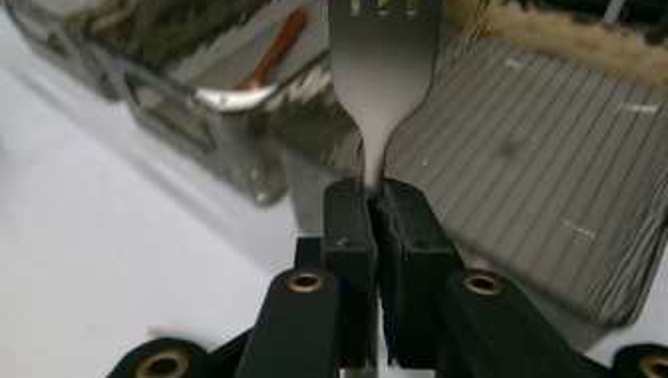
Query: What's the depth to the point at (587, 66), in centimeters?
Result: Around 33.0 centimeters.
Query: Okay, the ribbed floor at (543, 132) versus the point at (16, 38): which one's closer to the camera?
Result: The ribbed floor at (543, 132) is closer.
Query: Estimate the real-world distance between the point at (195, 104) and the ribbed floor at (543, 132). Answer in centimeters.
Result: About 22.4 centimeters apart.
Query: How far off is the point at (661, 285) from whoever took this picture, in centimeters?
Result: Roughly 22.0 centimeters from the viewpoint.
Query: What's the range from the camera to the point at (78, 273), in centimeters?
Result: Roughly 25.2 centimeters from the viewpoint.
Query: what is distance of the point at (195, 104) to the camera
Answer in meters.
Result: That's 0.228 meters.
